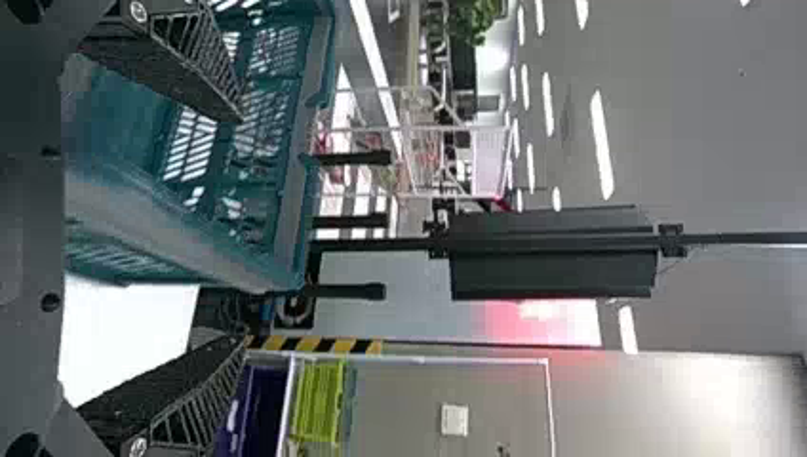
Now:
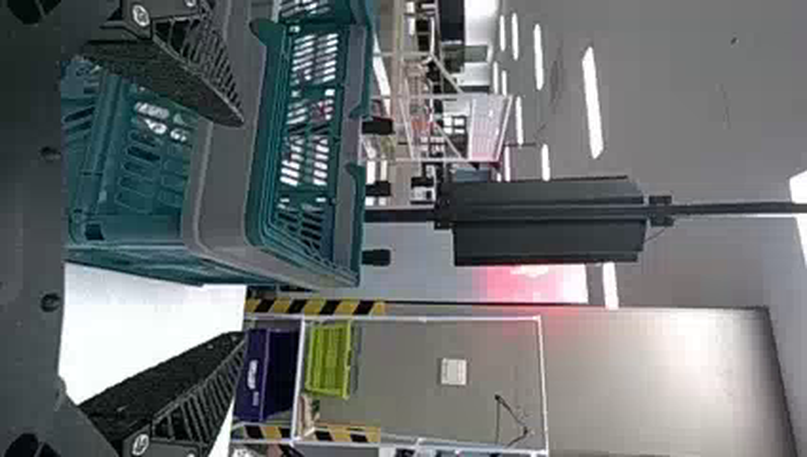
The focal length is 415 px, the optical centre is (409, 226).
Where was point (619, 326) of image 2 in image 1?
[638, 372]
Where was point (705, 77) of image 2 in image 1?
[714, 113]
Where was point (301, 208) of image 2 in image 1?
[245, 201]
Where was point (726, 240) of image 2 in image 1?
[749, 281]
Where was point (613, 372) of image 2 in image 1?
[632, 424]
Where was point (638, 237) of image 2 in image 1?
[649, 269]
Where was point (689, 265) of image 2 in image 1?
[712, 309]
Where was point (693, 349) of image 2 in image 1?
[722, 400]
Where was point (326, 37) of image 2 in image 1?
[287, 29]
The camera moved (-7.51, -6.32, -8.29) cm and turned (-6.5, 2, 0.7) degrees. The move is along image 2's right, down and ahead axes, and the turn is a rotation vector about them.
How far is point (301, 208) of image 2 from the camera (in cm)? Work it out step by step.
In image 1: (245, 201)
Lens distortion: small
Without the rotation = (245, 201) rotated by (6.5, -2, -0.7) degrees = (225, 155)
Disparity in x = 225 − 301 = -76 px
Pixels from centre = 225 − 409 = -184 px
Depth = (focal length × move right − pixels from centre × move ahead) / disparity = (415 × (-7.51) − (-184) × (-8.29)) / (-76) = (-3116.65 − 1525.36) / (-76) = -4642.01 / (-76) = 61.1 cm
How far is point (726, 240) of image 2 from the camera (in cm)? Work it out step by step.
In image 1: (749, 281)
Lens distortion: small
Without the rotation = (749, 281) rotated by (6.5, -2, -0.7) degrees = (723, 229)
Disparity in y = 229 − 240 = -11 px
Pixels from centre = 229 − 226 = 3 px
Depth = (focal length × move down − pixels from centre × move ahead) / disparity = (415 × (-6.32) − 3 × (-8.29)) / (-11) = (-2622.8 − (-24.87)) / (-11) = -2597.93 / (-11) = 236.2 cm
